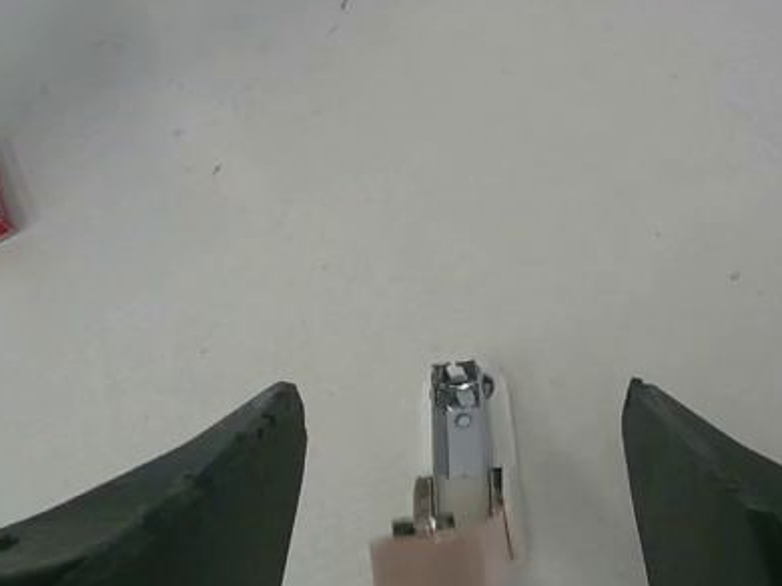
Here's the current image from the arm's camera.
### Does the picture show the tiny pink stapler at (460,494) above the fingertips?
no

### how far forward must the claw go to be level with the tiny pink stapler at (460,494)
1.1cm

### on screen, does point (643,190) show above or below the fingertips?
above

